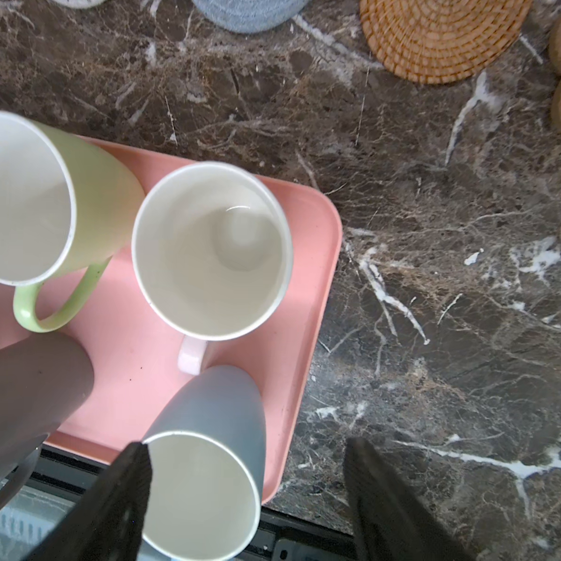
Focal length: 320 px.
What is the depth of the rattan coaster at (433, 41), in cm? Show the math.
Real span ≈ 9.2 cm
Opposite edges: (368, 41), (513, 41)
Span in pixels = 513 - 368 = 145 px
Distance from the camera = focal length × real span / span in pixels = 320 × 9.2 / 145 = 20.3 cm
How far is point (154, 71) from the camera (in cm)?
24.2
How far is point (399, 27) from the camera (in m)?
0.210
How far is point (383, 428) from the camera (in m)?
0.268
